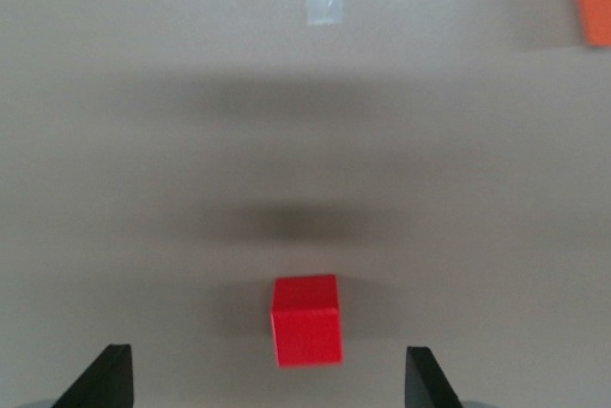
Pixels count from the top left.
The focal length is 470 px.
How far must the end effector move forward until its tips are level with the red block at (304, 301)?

roughly 17.0 centimetres

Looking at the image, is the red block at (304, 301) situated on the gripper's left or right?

right

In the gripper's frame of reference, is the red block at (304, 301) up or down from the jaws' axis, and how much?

down 4.0 centimetres

